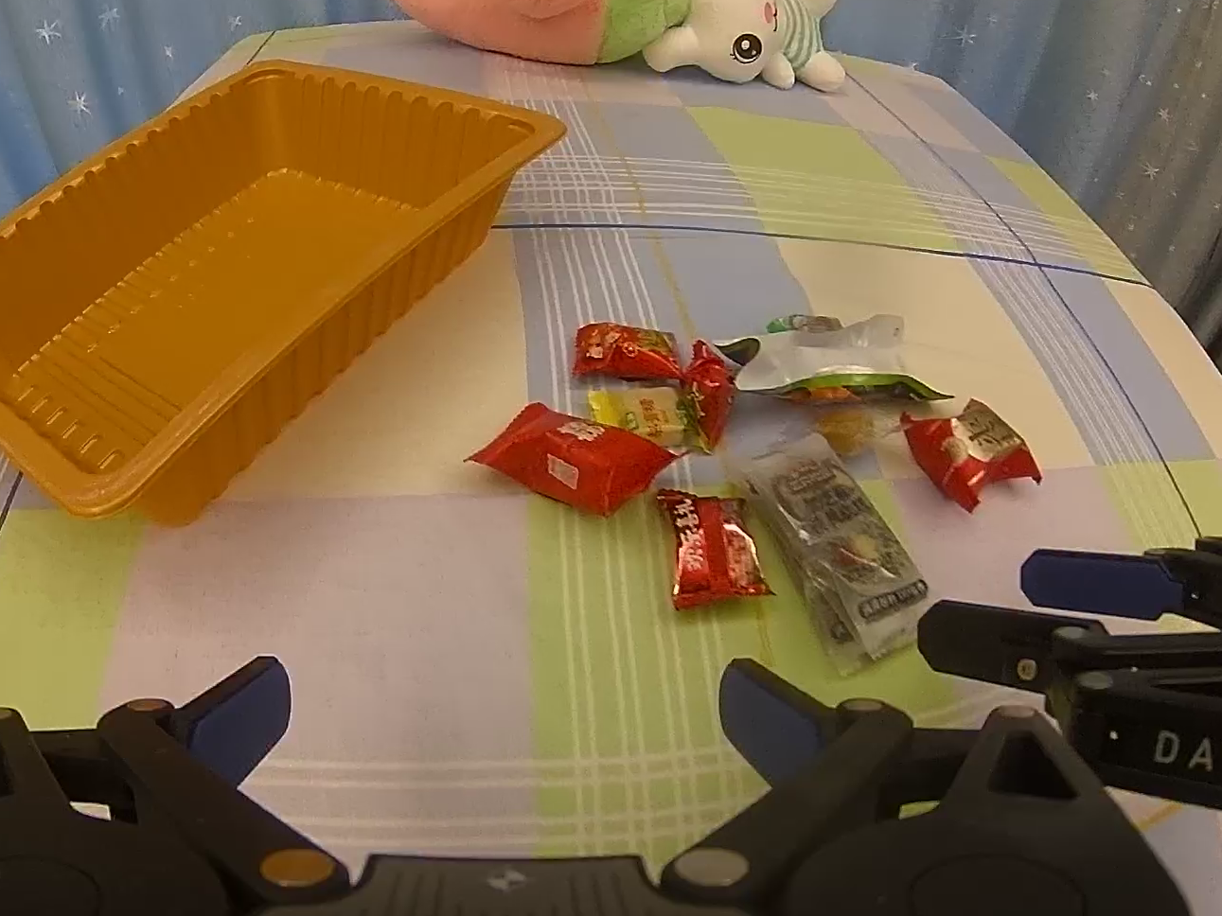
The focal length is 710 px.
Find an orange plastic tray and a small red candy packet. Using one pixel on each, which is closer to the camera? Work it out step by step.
Orange plastic tray: at (163, 307), depth ≈ 32.0 cm
Small red candy packet: at (589, 465), depth ≈ 23.0 cm
Compare the depths: 23.0 < 32.0
Closer to the camera: small red candy packet
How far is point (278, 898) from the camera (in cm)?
5.5
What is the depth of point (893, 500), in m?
0.258
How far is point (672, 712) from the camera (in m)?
0.209
